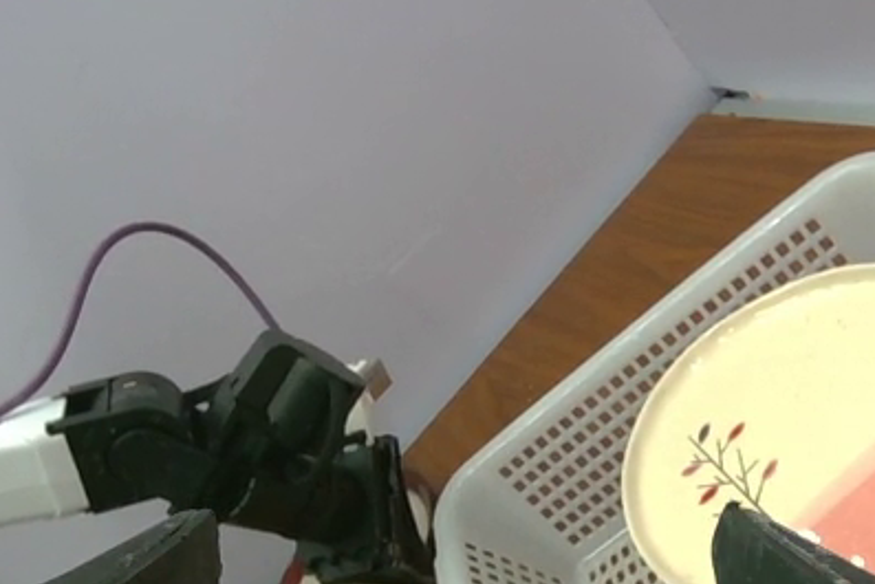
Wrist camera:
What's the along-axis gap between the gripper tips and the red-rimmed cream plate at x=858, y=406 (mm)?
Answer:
196
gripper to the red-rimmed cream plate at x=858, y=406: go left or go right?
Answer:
right
